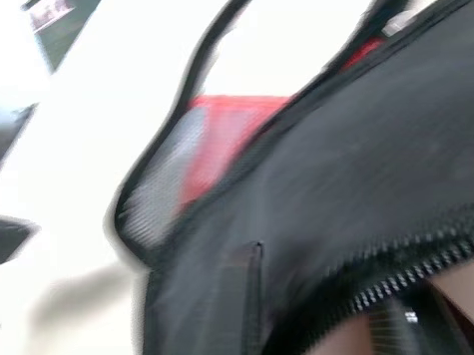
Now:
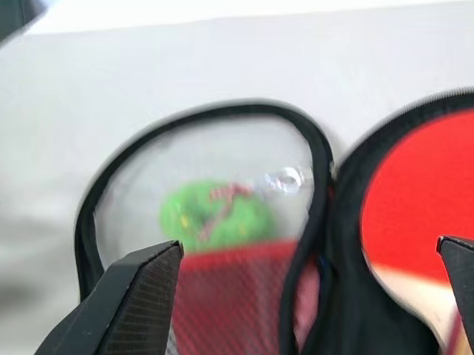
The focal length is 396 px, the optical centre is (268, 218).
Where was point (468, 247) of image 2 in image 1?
on the gripper
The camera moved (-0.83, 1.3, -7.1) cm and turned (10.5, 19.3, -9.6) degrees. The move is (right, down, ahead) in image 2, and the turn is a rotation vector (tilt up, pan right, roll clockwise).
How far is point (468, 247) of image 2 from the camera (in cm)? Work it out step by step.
In image 1: it moves with the camera, so can't triangulate
Depth ≈ 9.3 cm
